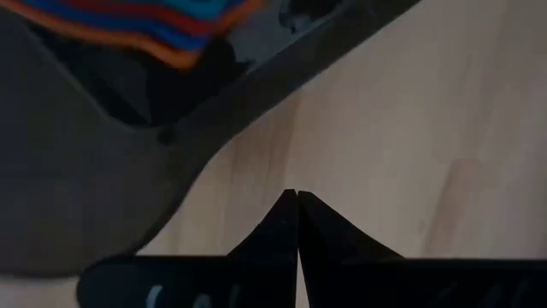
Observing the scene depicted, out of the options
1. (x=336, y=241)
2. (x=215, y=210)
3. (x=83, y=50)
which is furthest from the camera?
(x=215, y=210)

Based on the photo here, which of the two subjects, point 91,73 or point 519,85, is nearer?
point 91,73

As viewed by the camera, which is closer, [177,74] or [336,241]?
[336,241]

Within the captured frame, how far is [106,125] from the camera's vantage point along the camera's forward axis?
4.38 inches

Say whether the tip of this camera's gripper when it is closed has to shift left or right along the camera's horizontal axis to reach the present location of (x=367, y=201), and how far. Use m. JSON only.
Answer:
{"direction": "right", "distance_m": 0.044}

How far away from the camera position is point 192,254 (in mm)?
140

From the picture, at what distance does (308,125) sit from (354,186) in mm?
46

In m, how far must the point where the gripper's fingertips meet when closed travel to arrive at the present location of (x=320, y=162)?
0.043

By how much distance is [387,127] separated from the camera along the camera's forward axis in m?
0.154

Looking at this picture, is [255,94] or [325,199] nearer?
[255,94]

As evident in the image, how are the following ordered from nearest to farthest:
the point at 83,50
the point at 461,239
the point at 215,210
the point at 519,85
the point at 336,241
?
the point at 336,241, the point at 83,50, the point at 215,210, the point at 519,85, the point at 461,239

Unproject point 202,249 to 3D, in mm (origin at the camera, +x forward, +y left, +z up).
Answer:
(141, 37, -47)

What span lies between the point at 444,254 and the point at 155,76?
212mm

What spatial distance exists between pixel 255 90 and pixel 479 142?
15.1cm

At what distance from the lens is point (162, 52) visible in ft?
0.359

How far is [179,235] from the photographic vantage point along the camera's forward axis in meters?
0.135

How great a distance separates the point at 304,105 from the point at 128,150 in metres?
0.082

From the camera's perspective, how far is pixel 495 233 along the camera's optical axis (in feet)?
0.666

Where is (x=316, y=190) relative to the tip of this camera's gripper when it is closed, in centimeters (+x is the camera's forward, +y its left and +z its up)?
(4.1, -1.2, 0.1)

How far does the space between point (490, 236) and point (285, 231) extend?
0.683ft

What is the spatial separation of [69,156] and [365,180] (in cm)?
14.3

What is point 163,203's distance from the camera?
0.126 meters

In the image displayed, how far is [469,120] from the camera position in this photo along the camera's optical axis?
168 mm

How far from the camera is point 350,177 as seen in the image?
155mm

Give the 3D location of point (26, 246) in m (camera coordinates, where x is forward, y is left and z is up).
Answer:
(0.115, 0.105, -0.038)

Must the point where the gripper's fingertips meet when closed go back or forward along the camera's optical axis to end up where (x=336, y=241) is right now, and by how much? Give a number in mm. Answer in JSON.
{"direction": "back", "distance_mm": 44}

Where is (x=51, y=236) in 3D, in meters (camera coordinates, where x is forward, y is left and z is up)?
(0.116, 0.095, -0.034)
